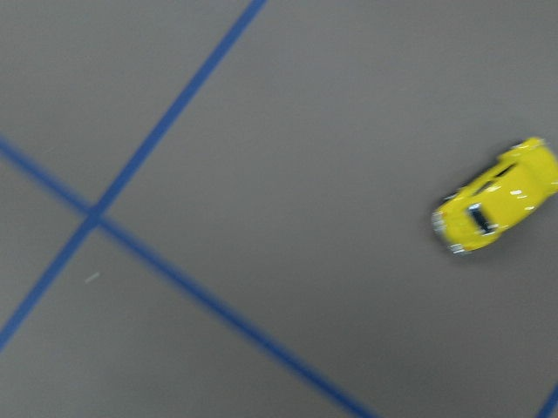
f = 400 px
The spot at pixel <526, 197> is 2.1 centimeters above the table.
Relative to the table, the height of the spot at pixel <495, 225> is 1.9 centimeters.
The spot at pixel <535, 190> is 2.1 centimeters above the table.
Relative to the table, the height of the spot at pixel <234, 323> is 0.0 centimeters.
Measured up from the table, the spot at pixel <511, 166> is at 1.6 centimeters.
